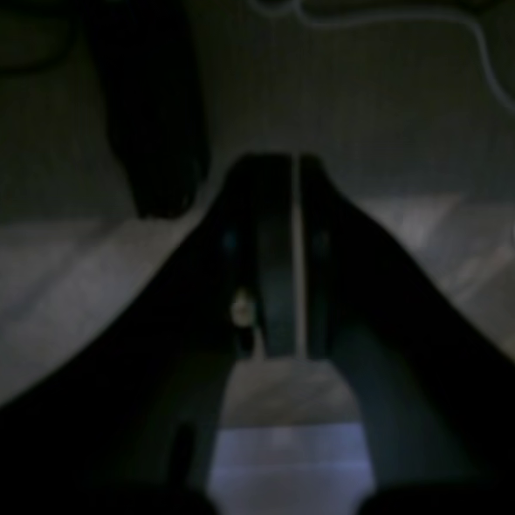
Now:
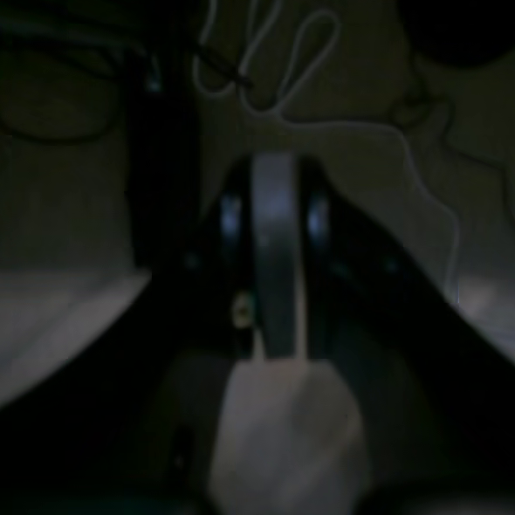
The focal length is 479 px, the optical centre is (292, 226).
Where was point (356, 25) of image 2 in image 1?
out of view
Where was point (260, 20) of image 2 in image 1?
out of view
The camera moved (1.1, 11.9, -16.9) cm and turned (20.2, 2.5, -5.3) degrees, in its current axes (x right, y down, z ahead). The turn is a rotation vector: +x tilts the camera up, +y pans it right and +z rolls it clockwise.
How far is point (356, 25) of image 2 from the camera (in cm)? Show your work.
Match in image 1: out of view, so can't triangulate
Estimated depth ≈ 65.1 cm
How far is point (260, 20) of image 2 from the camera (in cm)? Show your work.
Match in image 1: out of view, so can't triangulate
Estimated depth ≈ 64.2 cm
